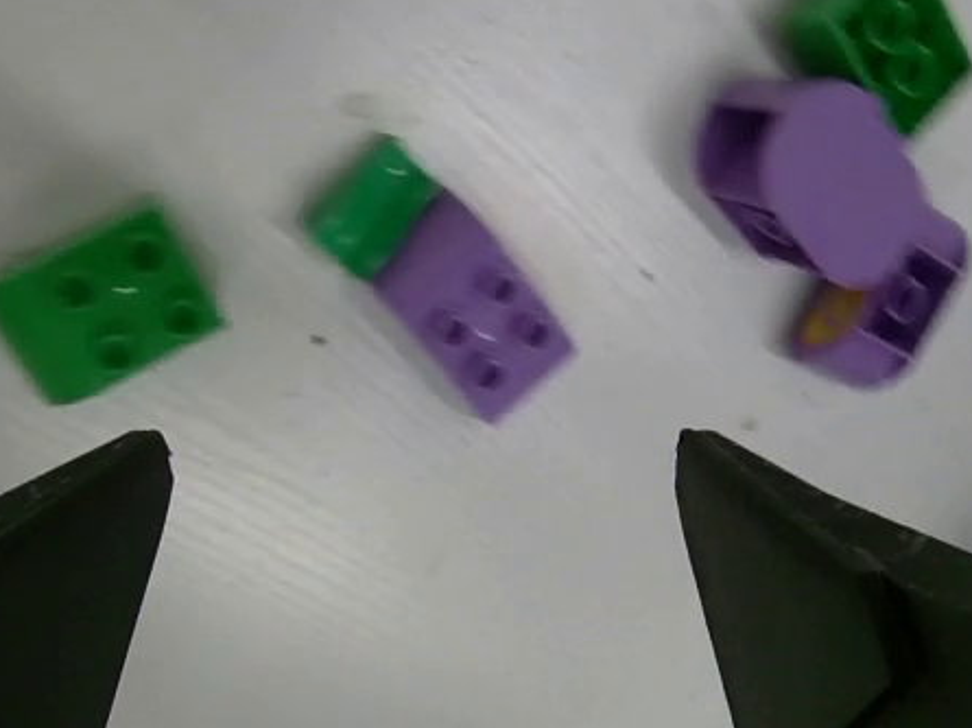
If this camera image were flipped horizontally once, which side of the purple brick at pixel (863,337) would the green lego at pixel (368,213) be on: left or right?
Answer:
right
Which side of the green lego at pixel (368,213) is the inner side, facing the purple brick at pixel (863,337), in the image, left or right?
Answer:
right
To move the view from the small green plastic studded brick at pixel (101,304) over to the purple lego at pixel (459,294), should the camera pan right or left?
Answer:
right
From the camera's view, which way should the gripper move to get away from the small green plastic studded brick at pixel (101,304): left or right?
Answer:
right
